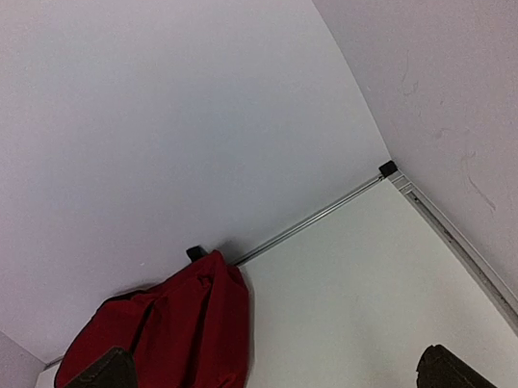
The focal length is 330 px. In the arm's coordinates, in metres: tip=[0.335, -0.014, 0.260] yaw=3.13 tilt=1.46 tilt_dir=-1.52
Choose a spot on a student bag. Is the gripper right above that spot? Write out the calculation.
Student bag: pixel (174, 346)
Spot straight below the gripper: below the picture
Offset right in the picture ≈ -0.303 m
Offset up in the picture ≈ 0.195 m
Picture right, in the arm's axes = (cos(yaw), sin(yaw)) = (cos(3.13), sin(3.13)) = (-1.000, 0.012)
Picture up, in the arm's axes = (-sin(yaw), cos(yaw)) = (-0.012, -1.000)
Move = offset right × picture right + offset up × picture up = -0.303 × (-1.000, 0.012) + 0.195 × (-0.012, -1.000) = (0.301, -0.199) m
New position = tip + move = (0.335, -0.014) + (0.301, -0.199) = (0.636, -0.213) m
Length of the move = √(0.301² + (-0.199)²) = 0.361 m
Lined up (within 0.02 m)? 0.361 ≥ 0.02, so no
